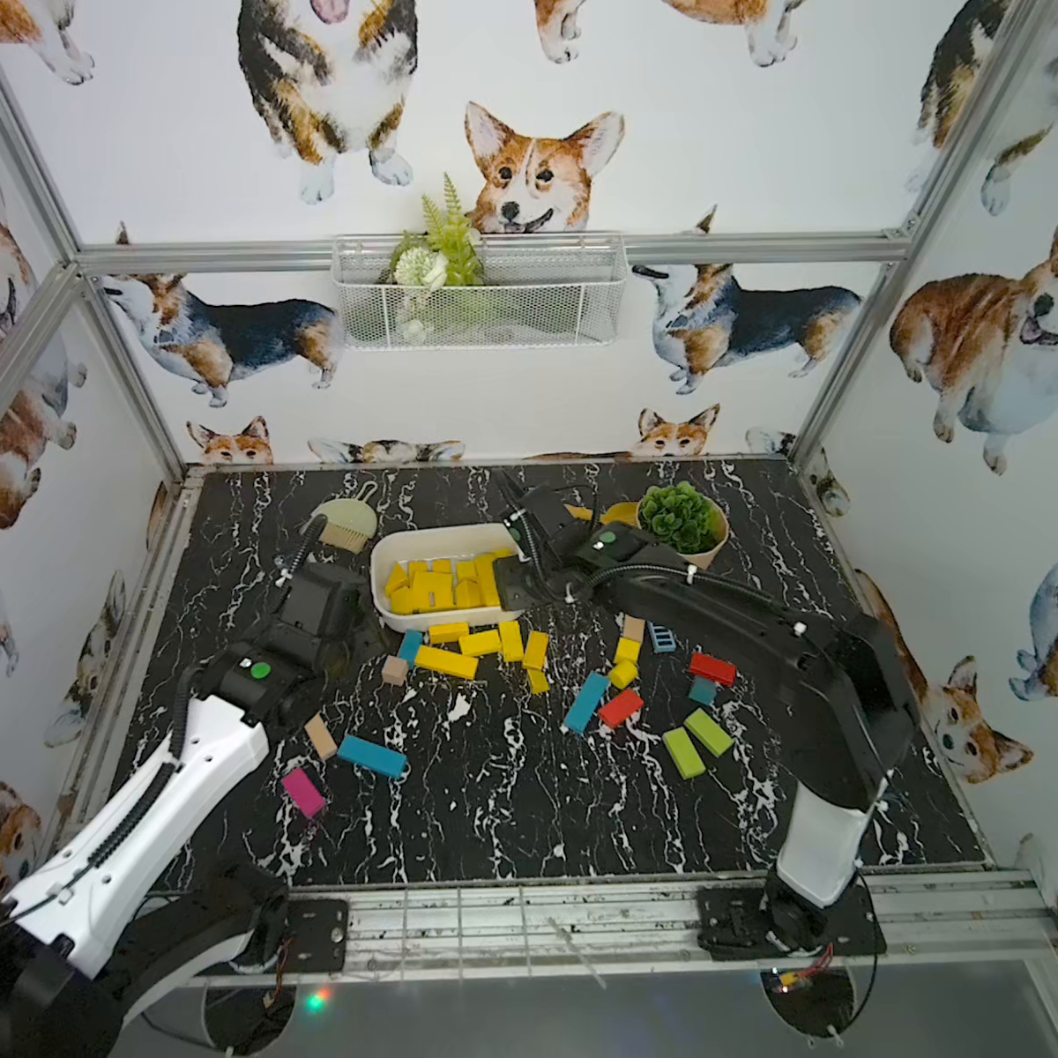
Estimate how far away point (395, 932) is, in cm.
76.4
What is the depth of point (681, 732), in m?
0.894
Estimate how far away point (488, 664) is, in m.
0.981
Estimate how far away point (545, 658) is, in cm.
98.3
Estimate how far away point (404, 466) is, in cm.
126.2
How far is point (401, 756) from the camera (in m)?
0.883
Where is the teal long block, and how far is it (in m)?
(377, 757), 0.880 m
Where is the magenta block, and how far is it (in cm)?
(297, 784), 86.1 cm
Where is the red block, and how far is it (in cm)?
(616, 712), 92.5 cm
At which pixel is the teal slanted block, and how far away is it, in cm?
(584, 701), 92.9 cm
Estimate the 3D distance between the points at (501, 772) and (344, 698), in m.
0.246
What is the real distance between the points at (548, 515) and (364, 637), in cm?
24.0
